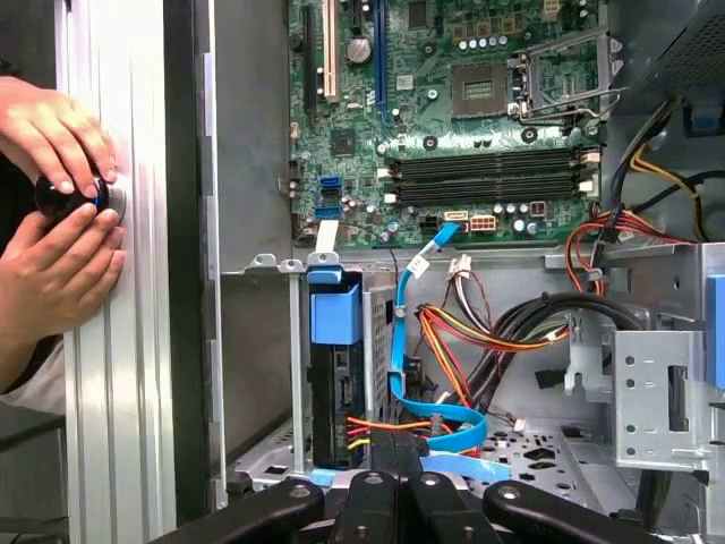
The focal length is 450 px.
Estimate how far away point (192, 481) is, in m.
0.24
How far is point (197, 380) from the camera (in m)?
0.24
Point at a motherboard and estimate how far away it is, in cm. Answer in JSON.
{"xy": [411, 136], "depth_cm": 36.4}
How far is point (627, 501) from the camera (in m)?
0.25
